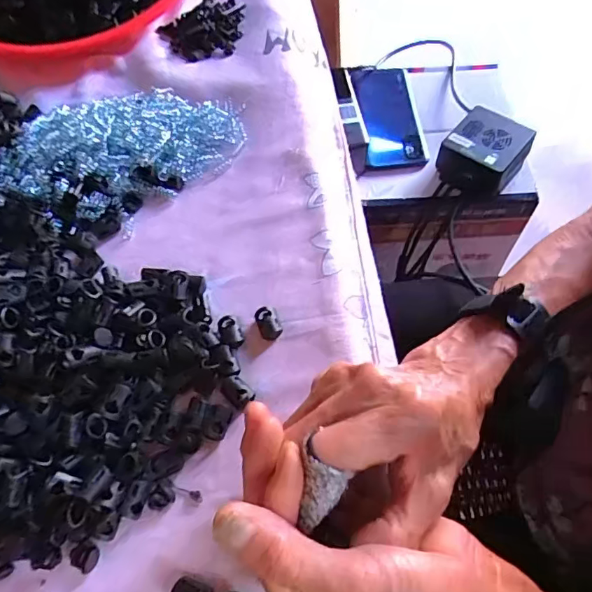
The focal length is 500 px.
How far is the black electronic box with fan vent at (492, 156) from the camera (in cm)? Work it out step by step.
Edges: (501, 114), (463, 193)
True span ≈ 9.7 cm
Span in pixels = √((501 − 463)² + (193 − 114)²) = 88 px
Depth = focal length × true span ÷ span in pixels = 500 × 9.7 ÷ 88 = 55.1 cm
